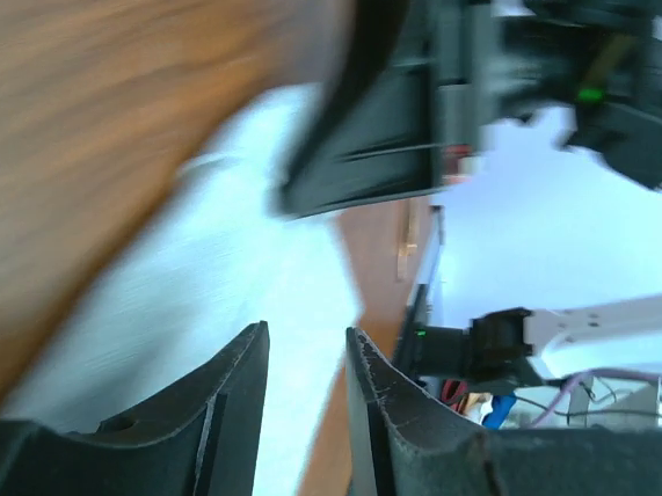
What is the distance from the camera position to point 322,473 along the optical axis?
31.0 cm

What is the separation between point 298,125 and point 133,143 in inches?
3.70

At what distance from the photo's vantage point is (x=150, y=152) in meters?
0.151

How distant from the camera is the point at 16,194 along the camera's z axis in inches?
4.35

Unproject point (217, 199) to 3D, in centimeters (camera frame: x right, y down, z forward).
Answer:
(-4.4, -1.8, 17.4)

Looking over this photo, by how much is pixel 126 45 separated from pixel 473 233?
0.708 m

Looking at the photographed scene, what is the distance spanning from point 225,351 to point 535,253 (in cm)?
74.7

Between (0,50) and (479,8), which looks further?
(479,8)

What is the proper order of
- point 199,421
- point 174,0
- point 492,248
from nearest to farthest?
point 199,421
point 174,0
point 492,248

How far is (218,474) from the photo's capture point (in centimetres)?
7.7

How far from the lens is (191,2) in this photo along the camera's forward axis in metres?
0.169

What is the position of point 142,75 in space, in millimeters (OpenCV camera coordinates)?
(-61, -56, 147)

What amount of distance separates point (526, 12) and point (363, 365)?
0.773 ft

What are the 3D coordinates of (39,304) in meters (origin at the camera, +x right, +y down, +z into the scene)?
(-0.076, 0.015, 0.116)

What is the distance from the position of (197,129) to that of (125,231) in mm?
53

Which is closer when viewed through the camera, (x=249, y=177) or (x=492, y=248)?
(x=249, y=177)

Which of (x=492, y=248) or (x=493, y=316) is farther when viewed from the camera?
(x=492, y=248)

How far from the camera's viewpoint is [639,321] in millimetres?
413

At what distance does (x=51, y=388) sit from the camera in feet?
0.379

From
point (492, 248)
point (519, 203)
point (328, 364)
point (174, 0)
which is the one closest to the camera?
point (174, 0)

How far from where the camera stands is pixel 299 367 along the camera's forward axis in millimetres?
251

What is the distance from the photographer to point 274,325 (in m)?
0.223

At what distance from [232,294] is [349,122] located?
0.092 m
